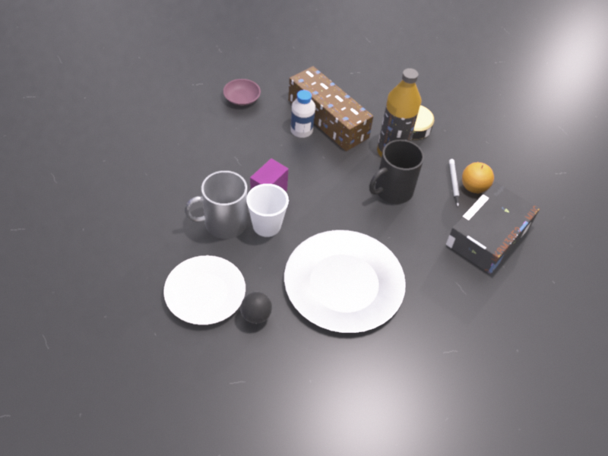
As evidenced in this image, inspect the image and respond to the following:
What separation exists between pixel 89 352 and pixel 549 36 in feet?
4.593

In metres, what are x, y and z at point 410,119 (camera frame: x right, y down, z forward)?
(0.219, -0.222, 1.380)

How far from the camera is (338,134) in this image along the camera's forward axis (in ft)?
4.843

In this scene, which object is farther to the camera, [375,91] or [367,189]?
[375,91]

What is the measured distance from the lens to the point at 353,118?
1.453 m

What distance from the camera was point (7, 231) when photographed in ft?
4.272

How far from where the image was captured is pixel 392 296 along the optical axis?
1.250 metres

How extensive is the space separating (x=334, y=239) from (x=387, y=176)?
0.553 feet

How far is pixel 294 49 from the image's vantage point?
66.57 inches

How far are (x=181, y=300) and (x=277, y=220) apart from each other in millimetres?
235

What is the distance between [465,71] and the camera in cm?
167.9

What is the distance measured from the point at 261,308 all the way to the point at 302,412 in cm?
18.9

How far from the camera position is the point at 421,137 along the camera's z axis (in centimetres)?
151.4

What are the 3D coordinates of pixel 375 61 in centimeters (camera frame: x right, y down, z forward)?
(17.7, -41.4, 167.9)

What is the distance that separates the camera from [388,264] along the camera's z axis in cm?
129.3

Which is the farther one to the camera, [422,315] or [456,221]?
[456,221]
